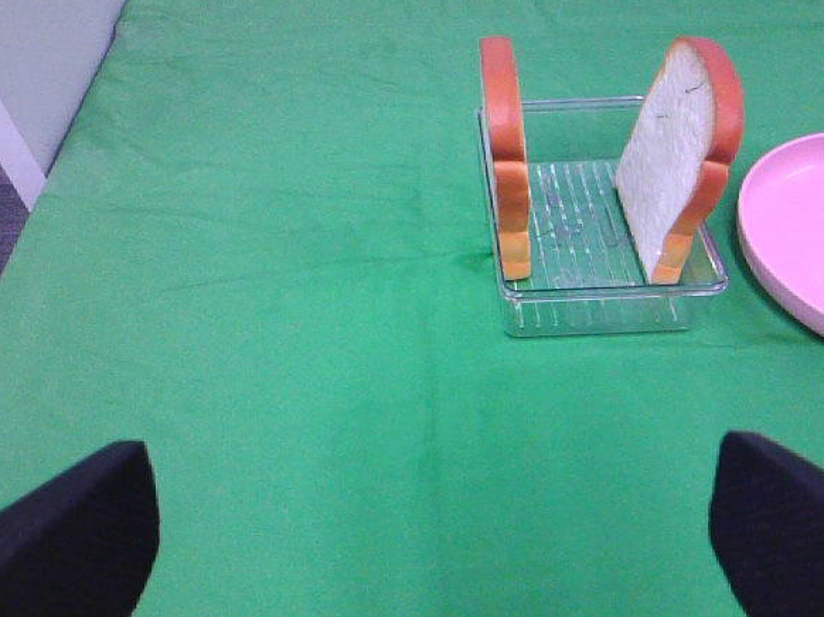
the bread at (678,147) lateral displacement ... right by 15.4 cm
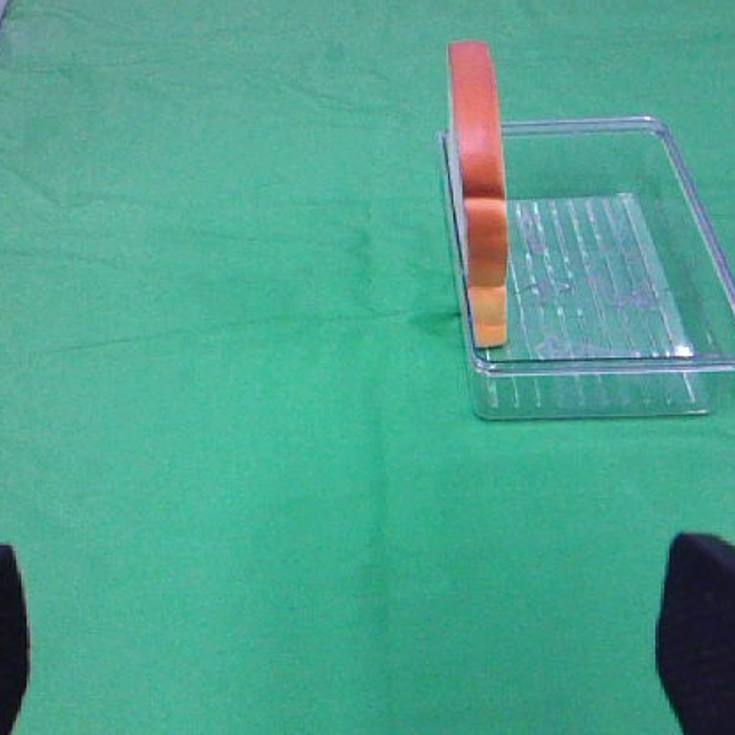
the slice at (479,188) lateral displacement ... right by 6.8 cm
